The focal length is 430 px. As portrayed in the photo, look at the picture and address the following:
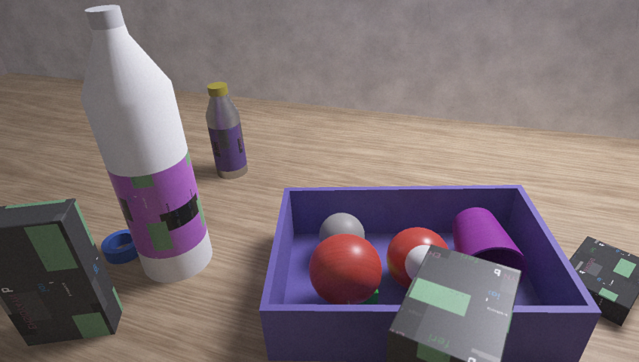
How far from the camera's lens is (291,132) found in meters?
0.86

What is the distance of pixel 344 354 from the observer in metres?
0.42

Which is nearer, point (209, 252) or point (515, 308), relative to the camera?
point (515, 308)

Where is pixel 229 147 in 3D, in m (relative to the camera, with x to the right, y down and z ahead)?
(-0.145, -0.054, 0.689)

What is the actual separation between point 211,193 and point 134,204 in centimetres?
22.6

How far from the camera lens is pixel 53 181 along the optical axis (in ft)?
2.43

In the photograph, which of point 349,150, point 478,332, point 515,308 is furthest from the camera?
point 349,150

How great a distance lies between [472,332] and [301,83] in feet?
2.54

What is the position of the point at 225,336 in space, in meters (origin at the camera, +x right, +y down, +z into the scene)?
(-0.100, 0.166, 0.457)

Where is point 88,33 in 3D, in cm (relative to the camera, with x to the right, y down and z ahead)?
(-59.2, -37.8, 109.6)

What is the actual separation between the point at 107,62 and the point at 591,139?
0.79 metres

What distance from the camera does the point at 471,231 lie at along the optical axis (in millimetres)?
480

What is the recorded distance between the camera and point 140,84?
40.8 centimetres

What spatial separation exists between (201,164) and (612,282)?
624mm

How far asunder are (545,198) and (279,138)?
0.47m

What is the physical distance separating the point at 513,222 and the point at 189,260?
16.10 inches

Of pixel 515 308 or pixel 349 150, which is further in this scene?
pixel 349 150

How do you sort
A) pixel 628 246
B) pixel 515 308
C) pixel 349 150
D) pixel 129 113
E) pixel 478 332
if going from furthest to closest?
pixel 349 150, pixel 628 246, pixel 129 113, pixel 515 308, pixel 478 332

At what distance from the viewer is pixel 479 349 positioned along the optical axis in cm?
24.7

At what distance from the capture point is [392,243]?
1.577 ft

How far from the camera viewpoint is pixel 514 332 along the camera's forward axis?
15.32 inches

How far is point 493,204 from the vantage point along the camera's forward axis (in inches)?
21.51
